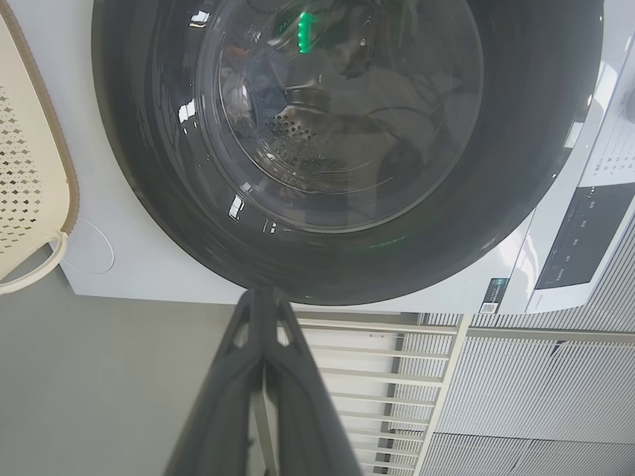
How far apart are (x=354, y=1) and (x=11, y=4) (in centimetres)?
35.0

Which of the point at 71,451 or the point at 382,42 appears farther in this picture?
the point at 71,451

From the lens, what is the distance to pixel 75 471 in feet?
1.859

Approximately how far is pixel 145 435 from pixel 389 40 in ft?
3.090

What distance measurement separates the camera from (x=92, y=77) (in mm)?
357

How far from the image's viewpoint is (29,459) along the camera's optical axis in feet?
1.527

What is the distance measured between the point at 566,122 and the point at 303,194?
266 millimetres

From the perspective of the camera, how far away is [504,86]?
0.343 metres

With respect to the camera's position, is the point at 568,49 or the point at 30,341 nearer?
the point at 568,49

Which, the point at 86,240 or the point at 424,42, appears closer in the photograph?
the point at 424,42

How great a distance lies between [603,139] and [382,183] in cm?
22.3

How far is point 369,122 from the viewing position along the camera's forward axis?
409mm

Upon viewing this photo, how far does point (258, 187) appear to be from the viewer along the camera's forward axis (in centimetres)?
43.7

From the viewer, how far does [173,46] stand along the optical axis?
327 millimetres

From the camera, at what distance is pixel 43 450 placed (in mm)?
493

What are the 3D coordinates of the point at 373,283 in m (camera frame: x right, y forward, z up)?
(0.065, 0.438, -0.054)

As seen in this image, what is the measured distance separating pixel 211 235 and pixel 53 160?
213 mm

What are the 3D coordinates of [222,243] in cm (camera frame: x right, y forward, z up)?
(-11.1, 41.3, -0.8)

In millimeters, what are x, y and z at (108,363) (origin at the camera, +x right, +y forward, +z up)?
(-413, 670, -253)

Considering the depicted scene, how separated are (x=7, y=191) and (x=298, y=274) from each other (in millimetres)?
373

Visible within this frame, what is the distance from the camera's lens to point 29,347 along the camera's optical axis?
47.3cm
